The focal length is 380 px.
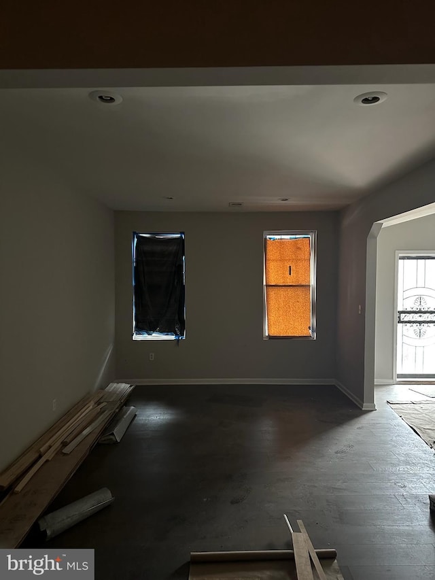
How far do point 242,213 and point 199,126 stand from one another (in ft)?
10.8

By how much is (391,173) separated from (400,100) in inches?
64.1

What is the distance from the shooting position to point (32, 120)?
2.41 metres

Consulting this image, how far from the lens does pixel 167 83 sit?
4.87 ft

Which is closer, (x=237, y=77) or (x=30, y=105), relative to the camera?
(x=237, y=77)

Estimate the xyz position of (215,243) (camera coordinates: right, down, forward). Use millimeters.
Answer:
(-26, -713, 5785)

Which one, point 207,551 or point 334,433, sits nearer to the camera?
point 207,551

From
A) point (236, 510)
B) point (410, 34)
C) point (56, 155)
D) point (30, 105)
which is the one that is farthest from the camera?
point (56, 155)

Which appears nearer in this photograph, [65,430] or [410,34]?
[410,34]

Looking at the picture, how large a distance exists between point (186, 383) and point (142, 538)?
3.46 meters

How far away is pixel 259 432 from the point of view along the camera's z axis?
3949 millimetres

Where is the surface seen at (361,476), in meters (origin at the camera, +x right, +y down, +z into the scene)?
(1.17, 1.52, 3.06)

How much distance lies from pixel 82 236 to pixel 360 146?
3.09 m

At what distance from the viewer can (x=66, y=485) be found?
293 cm

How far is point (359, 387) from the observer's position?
483cm

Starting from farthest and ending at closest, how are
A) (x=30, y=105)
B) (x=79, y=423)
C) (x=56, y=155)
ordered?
(x=79, y=423)
(x=56, y=155)
(x=30, y=105)

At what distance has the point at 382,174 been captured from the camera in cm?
362

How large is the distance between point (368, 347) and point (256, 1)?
163 inches

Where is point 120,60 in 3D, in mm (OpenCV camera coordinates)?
(-357, -846, 1382)

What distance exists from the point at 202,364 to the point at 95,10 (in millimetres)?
4962

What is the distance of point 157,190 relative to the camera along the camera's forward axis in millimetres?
4352

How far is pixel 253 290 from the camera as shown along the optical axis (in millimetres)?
5812

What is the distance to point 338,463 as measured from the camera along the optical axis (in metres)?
3.29
